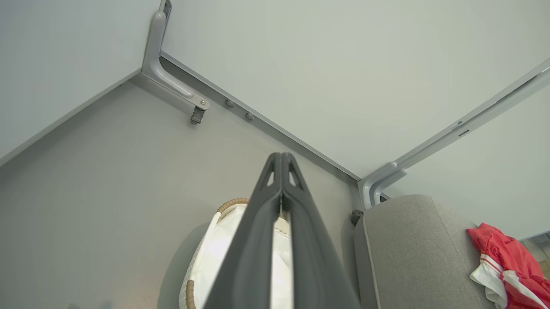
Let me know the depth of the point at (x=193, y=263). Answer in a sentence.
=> Measured from the camera, the point at (x=193, y=263) is 312 millimeters away.
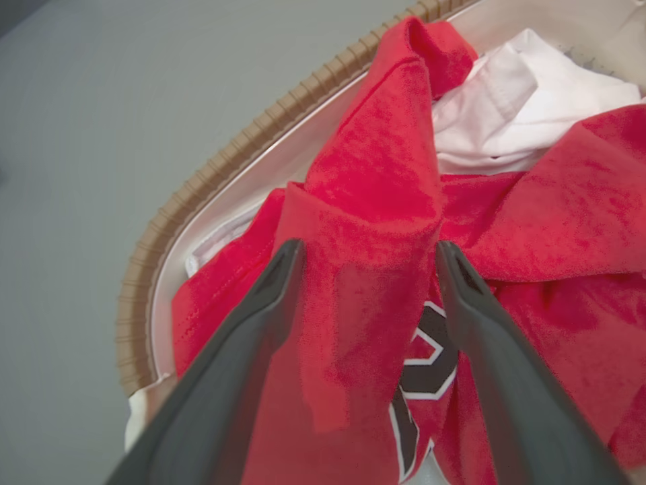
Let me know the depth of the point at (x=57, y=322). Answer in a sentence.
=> Measured from the camera, the point at (x=57, y=322) is 315 millimeters away.
